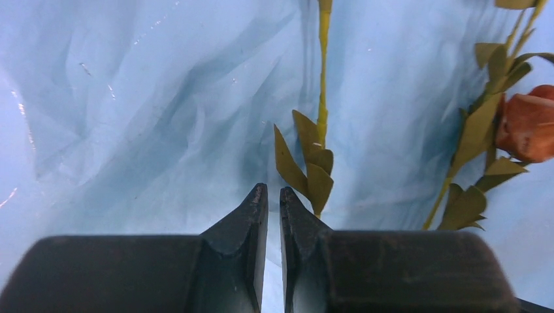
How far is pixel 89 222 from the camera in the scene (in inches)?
5.38

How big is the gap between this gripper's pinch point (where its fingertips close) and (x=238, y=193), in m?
0.019

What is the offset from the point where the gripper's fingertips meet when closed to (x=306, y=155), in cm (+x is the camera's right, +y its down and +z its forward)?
(1.7, -1.9, -1.0)

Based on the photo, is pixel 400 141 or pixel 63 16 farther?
pixel 400 141

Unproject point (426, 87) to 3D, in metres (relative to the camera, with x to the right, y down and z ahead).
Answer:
(0.082, -0.039, 0.154)

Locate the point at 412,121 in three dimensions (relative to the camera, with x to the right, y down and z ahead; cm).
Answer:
(7.7, -2.1, 15.8)

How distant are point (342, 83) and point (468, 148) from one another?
7.6 cm

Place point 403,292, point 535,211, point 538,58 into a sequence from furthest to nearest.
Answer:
point 535,211 > point 538,58 > point 403,292

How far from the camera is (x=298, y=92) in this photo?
0.456 ft

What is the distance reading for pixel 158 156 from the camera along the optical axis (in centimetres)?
13.5

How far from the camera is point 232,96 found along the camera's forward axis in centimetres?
13.2

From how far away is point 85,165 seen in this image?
0.127m

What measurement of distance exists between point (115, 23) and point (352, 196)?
145 millimetres

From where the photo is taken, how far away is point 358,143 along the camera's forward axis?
0.157 meters

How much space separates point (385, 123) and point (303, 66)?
58 mm

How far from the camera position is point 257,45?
12.6 centimetres

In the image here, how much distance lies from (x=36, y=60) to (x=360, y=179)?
0.164 meters

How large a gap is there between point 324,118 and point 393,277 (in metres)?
0.121

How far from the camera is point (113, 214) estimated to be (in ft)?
0.457

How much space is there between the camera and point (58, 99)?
0.121 m

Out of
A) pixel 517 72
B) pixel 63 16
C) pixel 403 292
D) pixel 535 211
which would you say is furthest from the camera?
pixel 535 211

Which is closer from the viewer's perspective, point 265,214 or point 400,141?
point 265,214

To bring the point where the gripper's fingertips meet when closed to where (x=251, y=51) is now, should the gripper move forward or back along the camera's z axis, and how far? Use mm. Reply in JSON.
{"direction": "back", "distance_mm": 23}

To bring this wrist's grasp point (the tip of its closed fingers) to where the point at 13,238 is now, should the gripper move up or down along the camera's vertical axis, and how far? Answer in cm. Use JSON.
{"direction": "down", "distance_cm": 2.0}

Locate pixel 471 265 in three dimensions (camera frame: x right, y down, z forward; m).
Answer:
(0.022, 0.012, 0.031)

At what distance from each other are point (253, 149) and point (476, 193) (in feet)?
0.390
